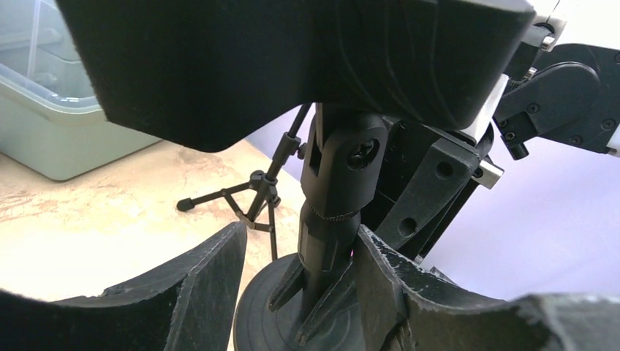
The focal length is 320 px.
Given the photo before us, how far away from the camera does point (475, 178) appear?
158 mm

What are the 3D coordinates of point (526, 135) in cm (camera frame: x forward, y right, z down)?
(19.9, 13.5, -2.6)

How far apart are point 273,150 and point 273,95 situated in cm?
67.3

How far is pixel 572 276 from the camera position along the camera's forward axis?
48.9cm

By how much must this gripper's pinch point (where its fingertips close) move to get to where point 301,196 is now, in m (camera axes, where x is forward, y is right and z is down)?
(0.456, -0.017, 0.013)

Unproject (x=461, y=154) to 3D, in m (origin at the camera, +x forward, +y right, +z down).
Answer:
(0.144, 0.068, -0.010)

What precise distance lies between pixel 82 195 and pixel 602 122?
0.49m

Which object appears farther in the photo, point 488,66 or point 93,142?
point 93,142

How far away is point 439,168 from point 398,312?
0.325 ft

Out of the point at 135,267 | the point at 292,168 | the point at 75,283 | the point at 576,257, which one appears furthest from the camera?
the point at 292,168

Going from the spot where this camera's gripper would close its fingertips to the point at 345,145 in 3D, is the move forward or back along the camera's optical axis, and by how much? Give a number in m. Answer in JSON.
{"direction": "back", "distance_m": 0.060}

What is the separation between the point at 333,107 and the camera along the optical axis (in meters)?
0.08

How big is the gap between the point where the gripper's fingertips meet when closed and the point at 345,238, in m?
0.03

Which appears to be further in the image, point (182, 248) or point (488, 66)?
point (182, 248)

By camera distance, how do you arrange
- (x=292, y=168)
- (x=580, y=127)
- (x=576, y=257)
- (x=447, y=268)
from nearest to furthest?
1. (x=580, y=127)
2. (x=576, y=257)
3. (x=447, y=268)
4. (x=292, y=168)

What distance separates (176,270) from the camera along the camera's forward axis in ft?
0.29

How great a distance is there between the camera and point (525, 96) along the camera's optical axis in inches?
7.51

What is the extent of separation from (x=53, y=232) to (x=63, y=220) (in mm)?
20

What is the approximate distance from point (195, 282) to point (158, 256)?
0.32m

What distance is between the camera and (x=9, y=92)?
1.004ft

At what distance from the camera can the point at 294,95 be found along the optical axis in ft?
0.22

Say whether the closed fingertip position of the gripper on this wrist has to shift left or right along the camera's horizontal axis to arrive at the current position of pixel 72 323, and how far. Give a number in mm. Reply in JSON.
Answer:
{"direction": "left", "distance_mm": 26}

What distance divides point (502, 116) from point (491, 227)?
400 millimetres

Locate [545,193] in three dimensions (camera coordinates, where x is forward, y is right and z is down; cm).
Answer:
(48.6, 35.9, 2.6)

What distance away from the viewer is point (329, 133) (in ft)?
0.29

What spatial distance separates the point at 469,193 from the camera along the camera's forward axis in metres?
0.17
